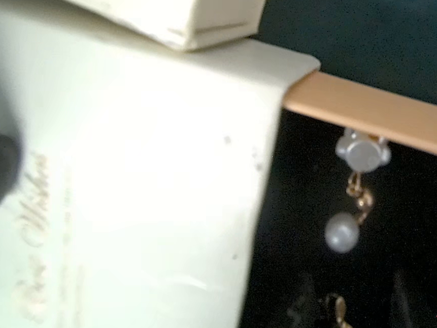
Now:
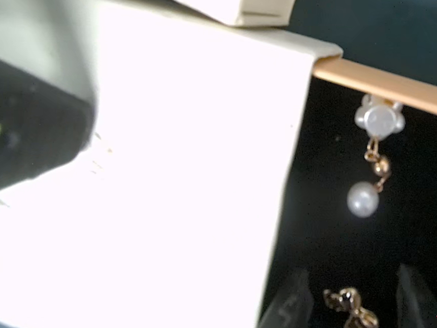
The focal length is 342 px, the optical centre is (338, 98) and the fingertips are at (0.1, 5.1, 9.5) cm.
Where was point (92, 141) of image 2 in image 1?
[21, 183]
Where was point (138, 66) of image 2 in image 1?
[71, 97]
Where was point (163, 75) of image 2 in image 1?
[102, 107]
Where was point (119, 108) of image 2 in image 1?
[56, 142]
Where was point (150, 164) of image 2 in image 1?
[94, 209]
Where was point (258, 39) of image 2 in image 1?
[215, 69]
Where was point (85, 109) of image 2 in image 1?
[7, 148]
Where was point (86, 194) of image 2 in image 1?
[21, 241]
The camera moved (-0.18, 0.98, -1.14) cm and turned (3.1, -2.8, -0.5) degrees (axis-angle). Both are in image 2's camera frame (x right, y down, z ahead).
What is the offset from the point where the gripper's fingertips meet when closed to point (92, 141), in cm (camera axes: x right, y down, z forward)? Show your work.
Match in image 1: (21, 183)
Lens distortion: small
Corrected for the turn = (21, 183) rotated by (-3.1, 2.8, 0.5) degrees = (46, 196)
Shift in y = 196 - 141 = 55 px
Pixels from centre = 196 - 98 = 98 px
Depth = (focal length × move down - pixels from centre × move ahead) / shift = (342 × 0.98 - 98 × (-1.14)) / 55 = (335.16 - (-111.72)) / 55 = 446.88 / 55 = 8.1 cm
Right of the camera = (x - centre x) × depth / focal length = (92 - 338) × 8.1 / 342 = -5.8 cm
Down from the camera = (y - centre y) × depth / focal length = (141 - 98) × 8.1 / 342 = 1.0 cm
Offset = (right, down, depth) - fingertips = (-5.8, 1.0, 8.1) - (0.1, 5.1, 9.5) = (-5.9, -4.1, -1.4) cm
Is that point where the fingertips would close? no
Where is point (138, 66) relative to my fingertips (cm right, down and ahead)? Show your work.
Match in image 1: (71, 97)
Lens distortion: small
Corrected for the turn = (71, 97) rotated by (-3.1, 2.8, 0.5) degrees = (97, 113)
Shift in y = 113 - 66 = 47 px
Pixels from centre = 113 - 98 = 15 px
Depth = (focal length × move down - pixels from centre × move ahead) / shift = (342 × 0.98 - 15 × (-1.14)) / 47 = (335.16 - (-17.1)) / 47 = 352.26 / 47 = 7.5 cm
Right of the camera = (x - centre x) × depth / focal length = (138 - 338) × 7.5 / 342 = -4.4 cm
Down from the camera = (y - centre y) × depth / focal length = (66 - 98) × 7.5 / 342 = -0.7 cm
Offset = (right, down, depth) - fingertips = (-4.4, -0.7, 7.5) - (0.1, 5.1, 9.5) = (-4.5, -5.8, -2.0) cm
Is that point where the fingertips would close? no
